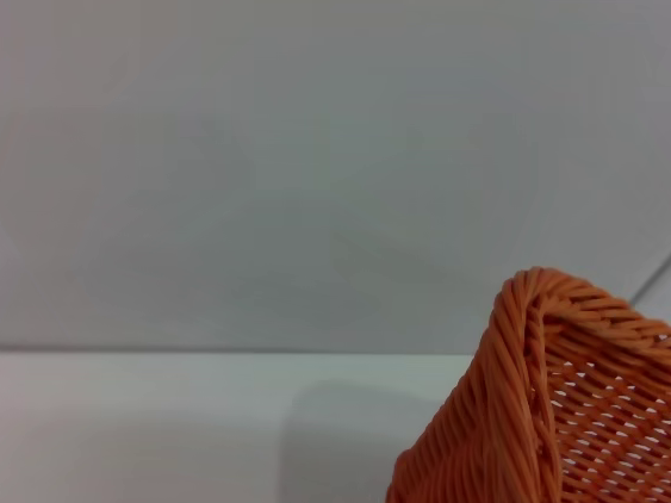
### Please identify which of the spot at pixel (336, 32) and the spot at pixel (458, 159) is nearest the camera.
spot at pixel (336, 32)

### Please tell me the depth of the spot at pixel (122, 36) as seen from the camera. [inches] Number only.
9.7

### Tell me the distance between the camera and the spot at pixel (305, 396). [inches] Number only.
15.2

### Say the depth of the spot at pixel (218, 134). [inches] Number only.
11.1

